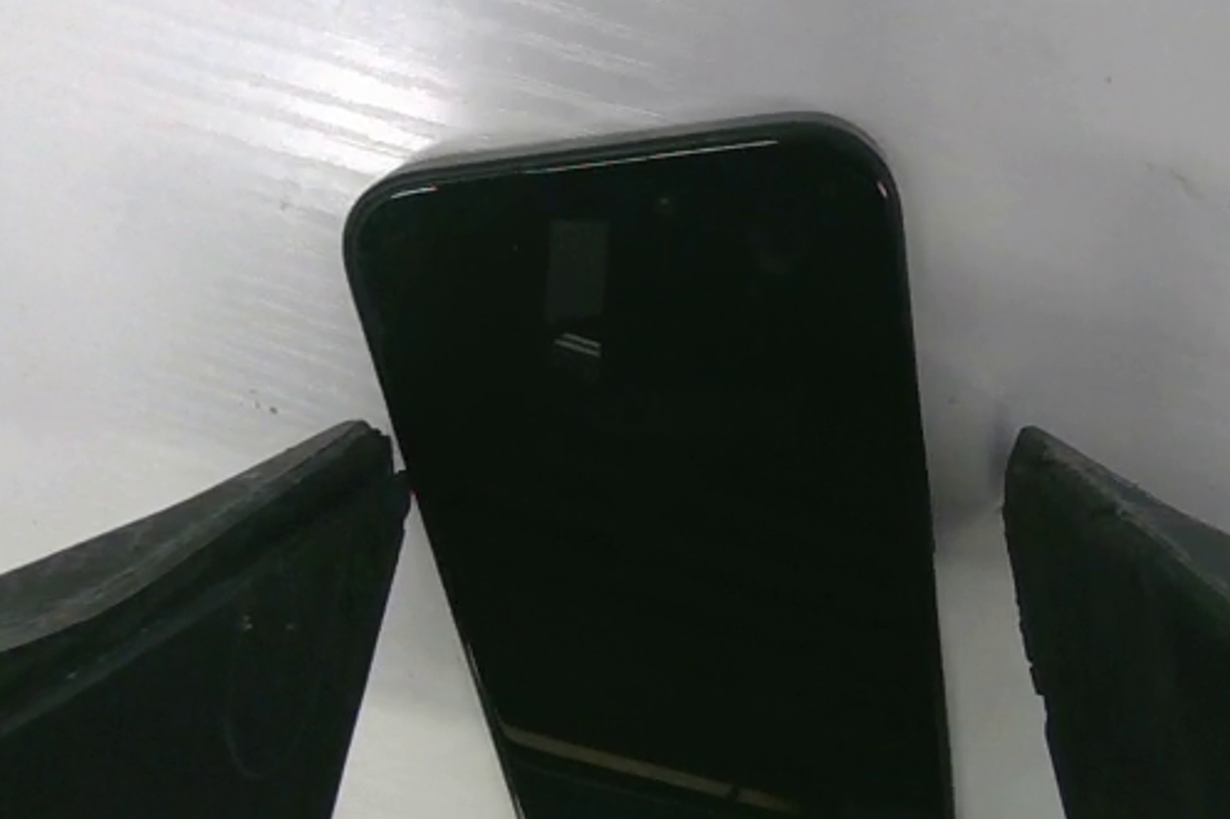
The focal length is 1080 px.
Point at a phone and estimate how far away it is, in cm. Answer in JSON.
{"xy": [632, 293], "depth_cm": 14.0}
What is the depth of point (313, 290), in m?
0.150
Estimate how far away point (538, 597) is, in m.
0.161
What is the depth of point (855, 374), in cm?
14.2
